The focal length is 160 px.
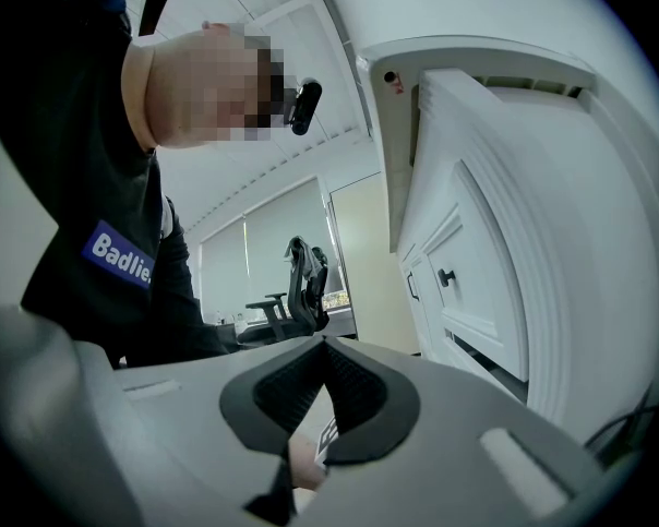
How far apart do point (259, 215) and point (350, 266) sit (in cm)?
243.5

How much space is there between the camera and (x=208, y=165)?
2.097 m

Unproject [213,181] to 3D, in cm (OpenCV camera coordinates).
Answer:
(-217.1, -150.3, 247.7)

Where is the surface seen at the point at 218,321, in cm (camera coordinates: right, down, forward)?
(-238.3, 127.0, 307.7)

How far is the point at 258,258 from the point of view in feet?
9.614

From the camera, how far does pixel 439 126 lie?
5.11 inches

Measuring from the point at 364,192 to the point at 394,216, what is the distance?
4.728 ft

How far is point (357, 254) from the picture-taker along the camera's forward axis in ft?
5.222

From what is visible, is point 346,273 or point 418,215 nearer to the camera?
point 418,215

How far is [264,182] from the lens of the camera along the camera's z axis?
285.3 cm

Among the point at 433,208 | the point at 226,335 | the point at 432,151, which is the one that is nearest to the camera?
the point at 432,151

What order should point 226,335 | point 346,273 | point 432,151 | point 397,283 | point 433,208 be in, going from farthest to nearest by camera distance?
point 226,335, point 346,273, point 397,283, point 433,208, point 432,151

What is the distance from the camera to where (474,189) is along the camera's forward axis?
119mm

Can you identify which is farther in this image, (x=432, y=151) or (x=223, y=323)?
(x=223, y=323)

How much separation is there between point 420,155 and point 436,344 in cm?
54.3

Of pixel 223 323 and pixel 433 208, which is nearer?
pixel 433 208

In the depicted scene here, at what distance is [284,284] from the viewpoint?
2.655 meters

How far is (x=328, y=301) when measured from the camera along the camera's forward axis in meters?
2.371

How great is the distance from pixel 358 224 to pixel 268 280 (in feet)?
6.201

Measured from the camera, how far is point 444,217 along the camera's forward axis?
0.641 ft

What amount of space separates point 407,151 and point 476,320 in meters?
0.282

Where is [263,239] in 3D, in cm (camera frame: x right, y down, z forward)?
(-124.5, -44.7, 295.1)

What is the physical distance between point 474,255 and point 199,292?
188.36 inches
